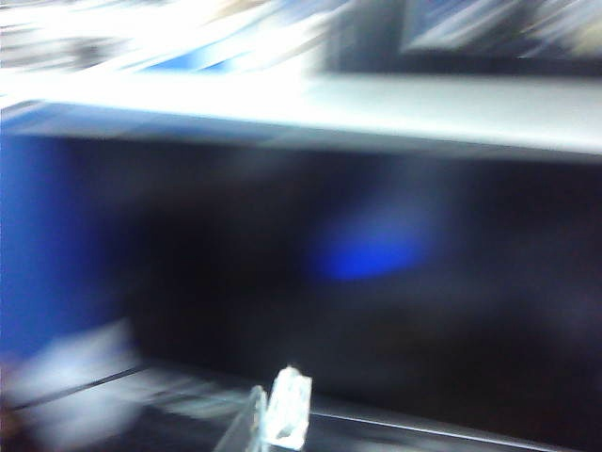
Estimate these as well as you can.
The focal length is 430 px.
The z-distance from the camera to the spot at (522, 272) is 37.2 cm.
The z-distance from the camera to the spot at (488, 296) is 39.6 cm.
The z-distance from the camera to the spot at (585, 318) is 37.8 cm.
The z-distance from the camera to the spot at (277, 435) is 8.1 cm.
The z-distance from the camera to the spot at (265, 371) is 54.2 cm.
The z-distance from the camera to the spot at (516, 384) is 44.7 cm.
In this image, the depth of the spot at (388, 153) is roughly 35.5 cm.
